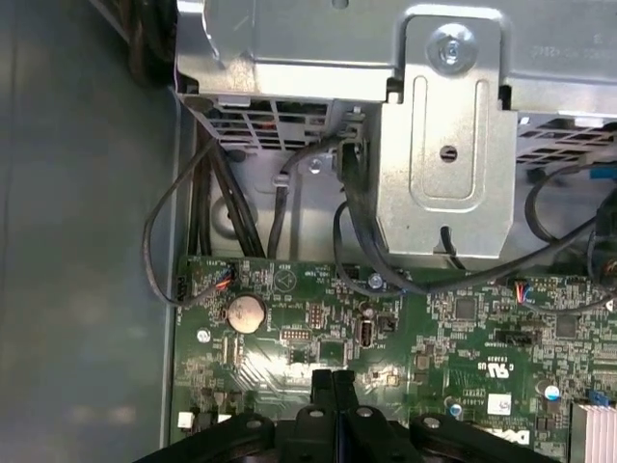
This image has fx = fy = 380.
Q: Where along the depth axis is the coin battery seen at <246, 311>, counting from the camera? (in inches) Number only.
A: 8.2
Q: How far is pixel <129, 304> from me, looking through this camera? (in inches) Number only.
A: 6.2
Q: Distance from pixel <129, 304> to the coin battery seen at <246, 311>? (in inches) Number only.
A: 2.6
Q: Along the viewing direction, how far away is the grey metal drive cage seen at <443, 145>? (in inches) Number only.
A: 5.2
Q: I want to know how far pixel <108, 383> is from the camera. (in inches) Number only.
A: 5.6
